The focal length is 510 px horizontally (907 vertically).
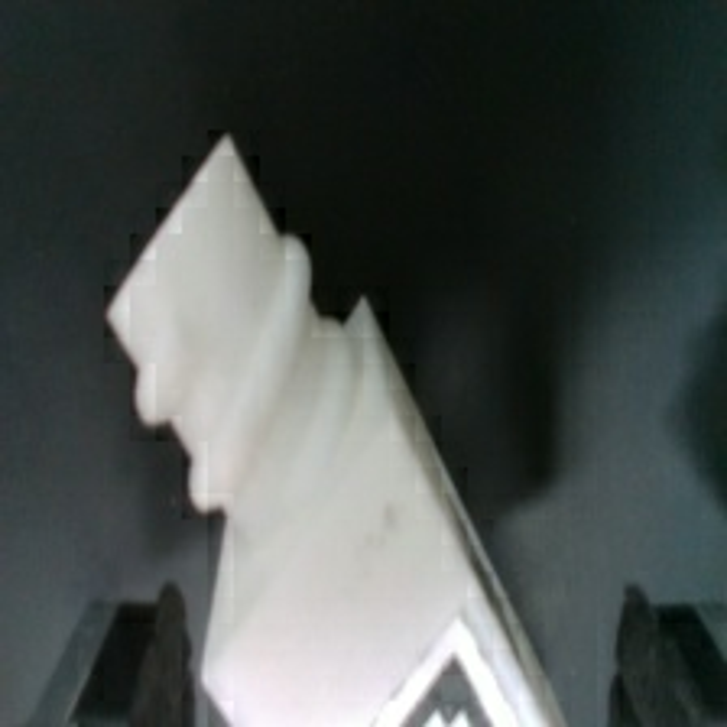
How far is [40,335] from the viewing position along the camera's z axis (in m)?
0.082

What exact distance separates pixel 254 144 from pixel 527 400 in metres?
0.055

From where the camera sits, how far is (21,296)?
8.1cm

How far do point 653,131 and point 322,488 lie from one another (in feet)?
0.227

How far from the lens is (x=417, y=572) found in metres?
0.065

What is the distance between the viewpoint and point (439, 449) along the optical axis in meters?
0.096

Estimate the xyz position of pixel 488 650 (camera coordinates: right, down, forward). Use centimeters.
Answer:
(1.6, 2.2, 6.9)

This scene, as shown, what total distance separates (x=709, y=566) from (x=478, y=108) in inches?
2.95

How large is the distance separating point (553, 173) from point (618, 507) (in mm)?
41

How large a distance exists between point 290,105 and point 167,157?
20 mm

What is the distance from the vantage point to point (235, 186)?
0.186 ft

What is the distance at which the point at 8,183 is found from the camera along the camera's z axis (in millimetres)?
78

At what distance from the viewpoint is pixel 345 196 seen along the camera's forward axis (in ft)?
0.279

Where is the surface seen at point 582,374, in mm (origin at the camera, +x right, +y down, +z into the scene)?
(40, 2, 96)

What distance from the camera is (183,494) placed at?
9.0cm

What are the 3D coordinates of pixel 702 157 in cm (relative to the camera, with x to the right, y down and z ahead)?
(6.0, -2.0, 9.2)

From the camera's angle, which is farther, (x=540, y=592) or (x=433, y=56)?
(x=540, y=592)

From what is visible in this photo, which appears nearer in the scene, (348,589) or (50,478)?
(348,589)

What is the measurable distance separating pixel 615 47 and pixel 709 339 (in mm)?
38

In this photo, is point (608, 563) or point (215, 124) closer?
point (215, 124)

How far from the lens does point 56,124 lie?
0.078 metres
